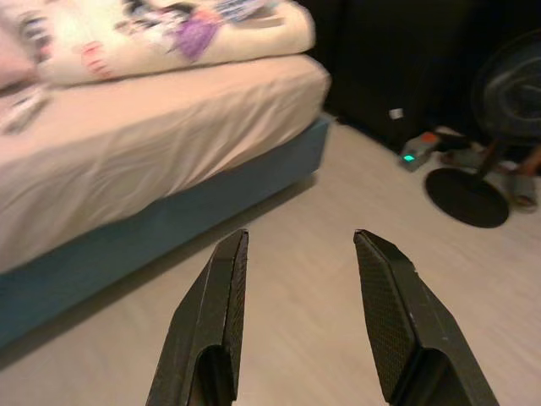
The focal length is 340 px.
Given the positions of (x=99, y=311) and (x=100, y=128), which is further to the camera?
(x=99, y=311)

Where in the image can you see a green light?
(410, 157)

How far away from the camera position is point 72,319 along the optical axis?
33.79 inches

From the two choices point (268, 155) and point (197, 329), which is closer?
point (197, 329)

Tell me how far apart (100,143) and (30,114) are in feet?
0.49

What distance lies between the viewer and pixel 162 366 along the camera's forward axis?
6.4 centimetres

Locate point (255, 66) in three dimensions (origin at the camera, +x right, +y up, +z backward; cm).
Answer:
(-3.8, 33.8, -88.1)

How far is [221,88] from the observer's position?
2.567ft

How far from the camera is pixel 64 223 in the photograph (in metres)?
0.62

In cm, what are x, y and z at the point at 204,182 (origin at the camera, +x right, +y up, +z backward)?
(-16.2, 3.9, -85.1)

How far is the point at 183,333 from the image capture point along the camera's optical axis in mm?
69

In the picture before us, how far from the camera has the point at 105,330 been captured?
84.3 cm

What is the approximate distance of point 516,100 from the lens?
1.06m

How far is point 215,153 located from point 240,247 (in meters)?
0.72

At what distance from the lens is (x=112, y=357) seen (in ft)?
2.63

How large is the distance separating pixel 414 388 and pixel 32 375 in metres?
0.98

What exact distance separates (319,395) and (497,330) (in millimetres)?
529

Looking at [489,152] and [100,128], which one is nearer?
[100,128]
